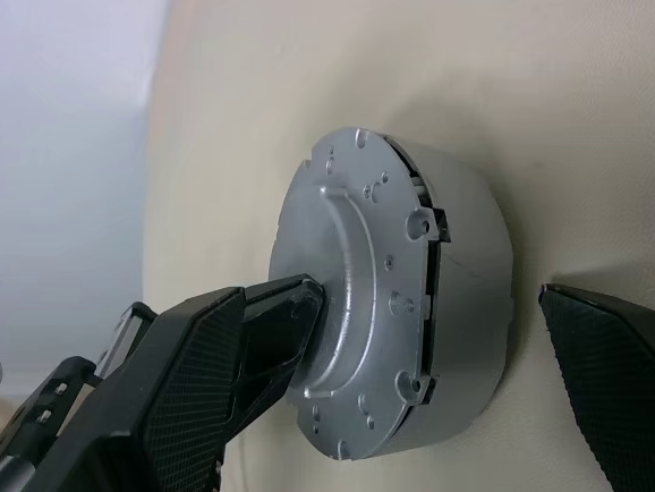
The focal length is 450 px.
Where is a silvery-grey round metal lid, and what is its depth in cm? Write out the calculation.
Pixel: (358, 229)
Edges: (338, 458), (363, 129)
Span in the image = √((363 - 338)² + (458 - 129)²) = 330 px
Physical span ≈ 8.1 cm
Depth = focal length × physical span / span in the image = 450 × 8.1 / 330 = 11.0 cm
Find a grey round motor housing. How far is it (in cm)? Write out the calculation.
Pixel: (388, 220)
Edges: (372, 131), (416, 447)
Span in the image = √((416 - 372)² + (447 - 131)²) = 319 px
Physical span ≈ 7.4 cm
Depth = focal length × physical span / span in the image = 450 × 7.4 / 319 = 10.4 cm
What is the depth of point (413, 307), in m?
0.090
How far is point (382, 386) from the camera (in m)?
0.099
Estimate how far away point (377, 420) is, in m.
0.099
